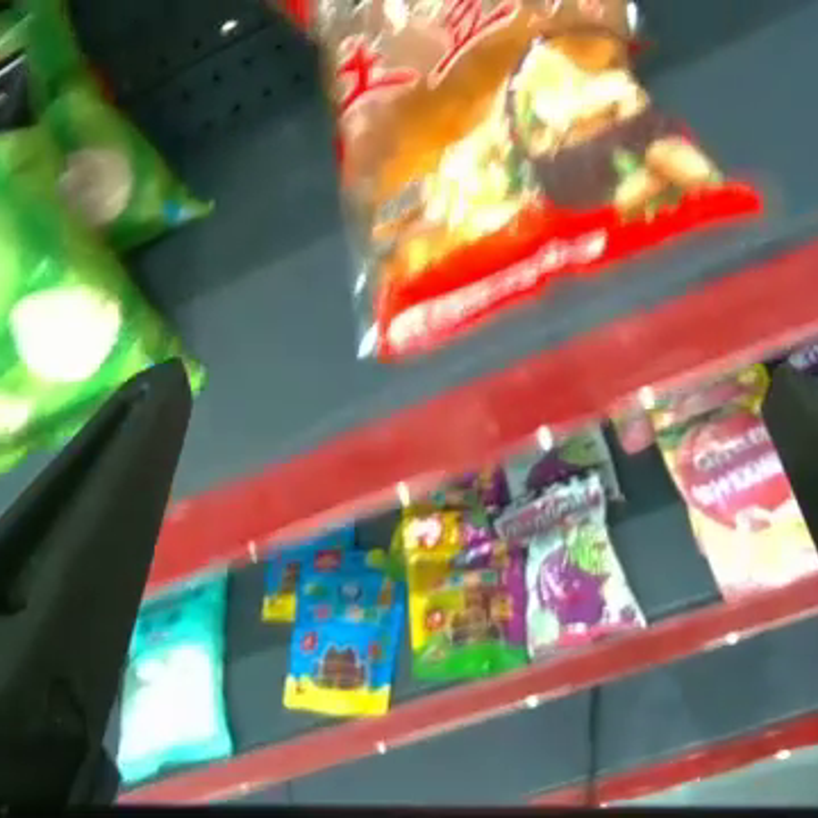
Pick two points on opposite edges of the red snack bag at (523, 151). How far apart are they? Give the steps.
True size: about 15.1 cm
Opposite edges: (340, 182), (680, 125)
Size in pixels = sqrt((680 - 340)^2 + (182 - 125)^2) = 345 px
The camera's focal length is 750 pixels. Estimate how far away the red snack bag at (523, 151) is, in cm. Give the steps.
Depth = focal length * true size / size in pixels = 750 * 15.1 / 345 = 32.8 cm
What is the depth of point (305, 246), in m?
0.421
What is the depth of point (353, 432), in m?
0.334
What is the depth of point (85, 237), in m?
0.393
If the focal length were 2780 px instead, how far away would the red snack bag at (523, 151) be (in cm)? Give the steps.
Depth = focal length * true size / size in pixels = 2780 * 15.1 / 345 = 121.7 cm
